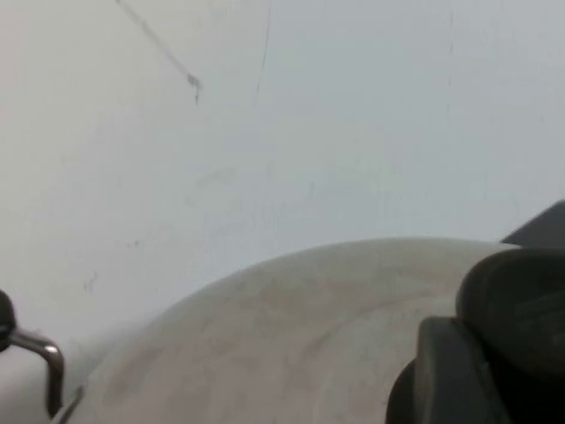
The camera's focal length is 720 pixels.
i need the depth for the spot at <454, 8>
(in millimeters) 379mm
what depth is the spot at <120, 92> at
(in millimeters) 260mm
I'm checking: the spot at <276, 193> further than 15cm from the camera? yes
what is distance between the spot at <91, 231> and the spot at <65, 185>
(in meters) 0.024m
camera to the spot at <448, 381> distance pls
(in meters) 0.089m
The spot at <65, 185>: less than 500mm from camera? yes
